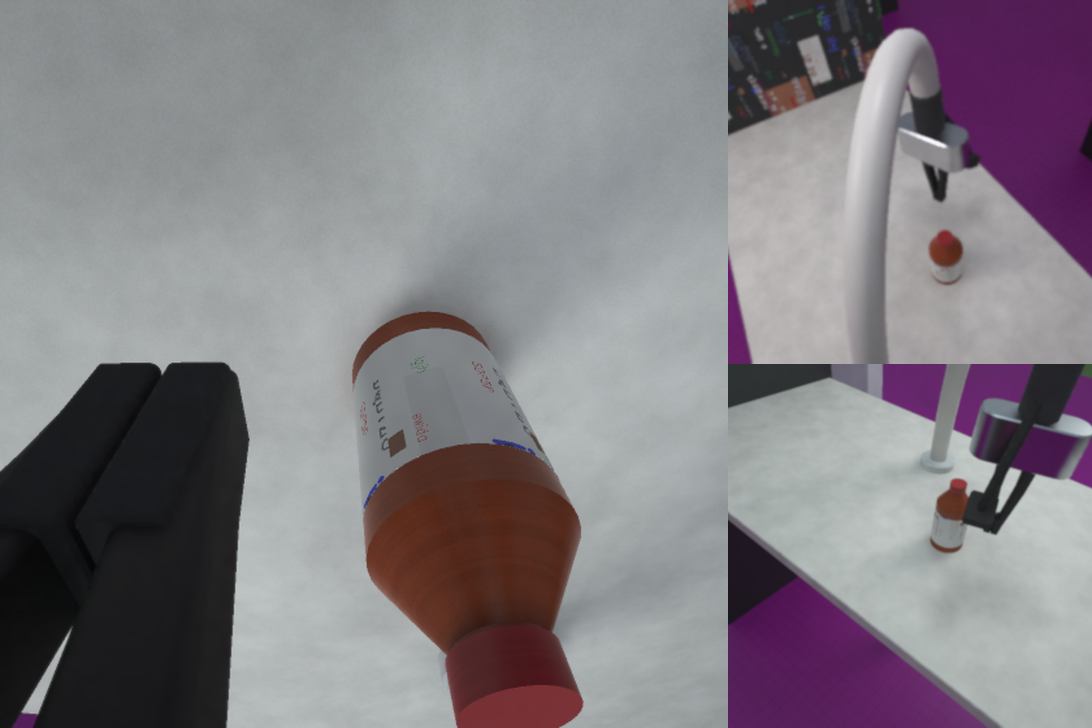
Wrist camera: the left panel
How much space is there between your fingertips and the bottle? About 3.2 inches.
